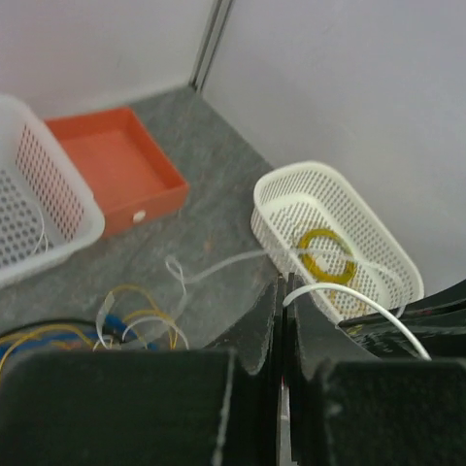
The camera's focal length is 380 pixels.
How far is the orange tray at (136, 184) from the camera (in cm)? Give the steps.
Physical size: about 21.0 cm
Edges: (96, 112), (150, 219)
Size in pixels = sqrt((150 - 96)^2 + (219 - 112)^2) = 120 px
Depth = focal length * physical size / size in pixels = 380 * 21.0 / 120 = 66.5 cm
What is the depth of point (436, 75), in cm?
61.8
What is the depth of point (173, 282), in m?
0.60
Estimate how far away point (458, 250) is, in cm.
75.0
